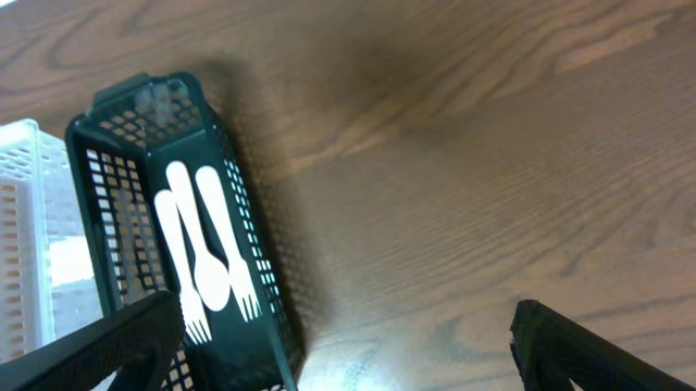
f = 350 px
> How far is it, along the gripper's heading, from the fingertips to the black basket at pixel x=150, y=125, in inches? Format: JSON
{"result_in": 10.5}
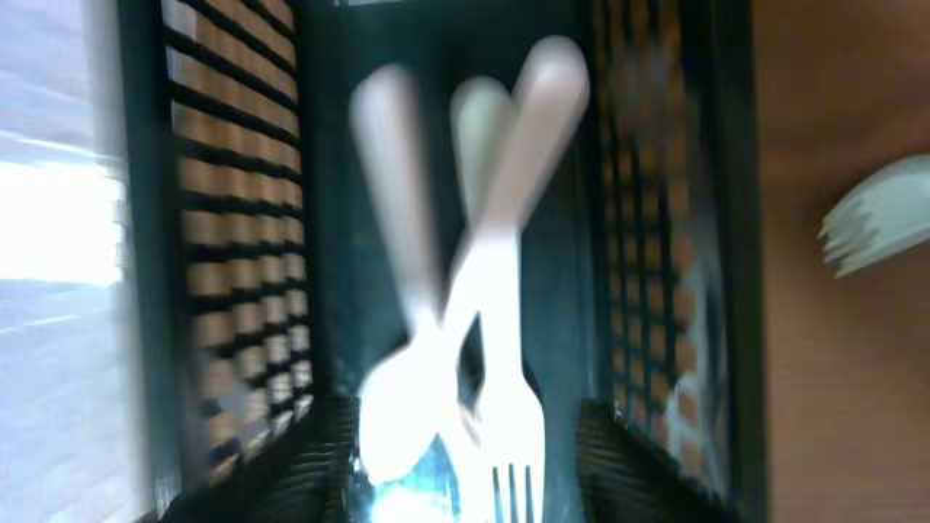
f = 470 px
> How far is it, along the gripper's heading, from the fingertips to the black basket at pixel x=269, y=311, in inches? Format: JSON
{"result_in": 2.0}
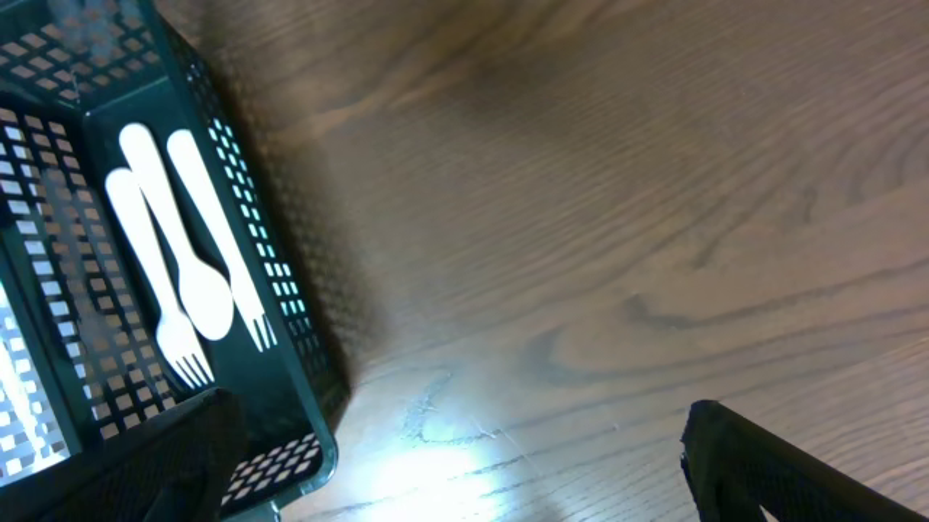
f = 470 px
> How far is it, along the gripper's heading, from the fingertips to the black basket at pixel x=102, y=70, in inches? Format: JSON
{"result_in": 9.8}
